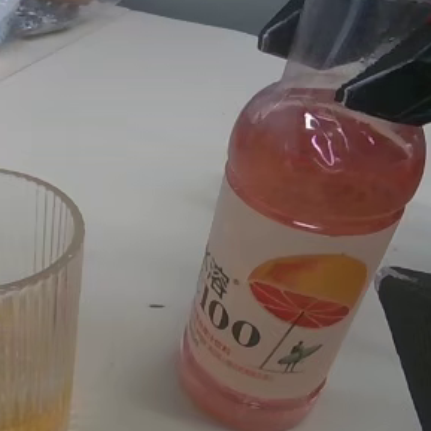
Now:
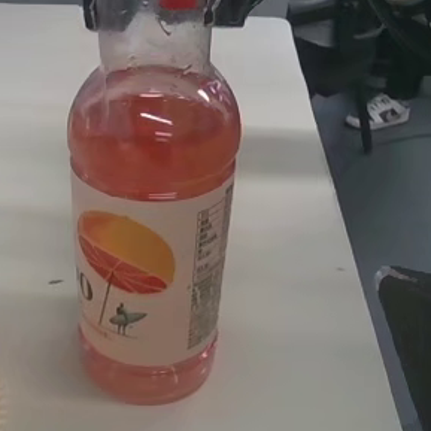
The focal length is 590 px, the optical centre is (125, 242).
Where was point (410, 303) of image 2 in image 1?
on the gripper
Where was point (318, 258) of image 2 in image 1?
out of view
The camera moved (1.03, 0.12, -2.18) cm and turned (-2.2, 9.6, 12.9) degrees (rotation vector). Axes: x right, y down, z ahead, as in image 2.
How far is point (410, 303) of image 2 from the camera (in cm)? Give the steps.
Same point in image 1: it moves with the camera, so can't triangulate
Depth by eye ≈ 8.9 cm
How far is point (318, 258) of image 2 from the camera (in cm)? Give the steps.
Same point in image 1: out of view, so can't triangulate
Depth by eye ≈ 32.5 cm
